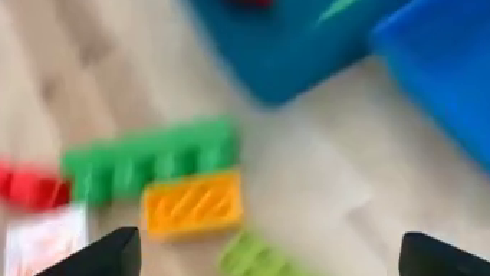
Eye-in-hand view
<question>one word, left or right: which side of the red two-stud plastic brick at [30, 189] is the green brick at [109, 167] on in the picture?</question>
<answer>right</answer>
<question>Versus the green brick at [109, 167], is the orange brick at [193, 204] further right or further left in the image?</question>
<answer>right</answer>
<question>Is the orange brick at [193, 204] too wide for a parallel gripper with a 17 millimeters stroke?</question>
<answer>yes</answer>
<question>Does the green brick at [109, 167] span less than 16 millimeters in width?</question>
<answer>no</answer>
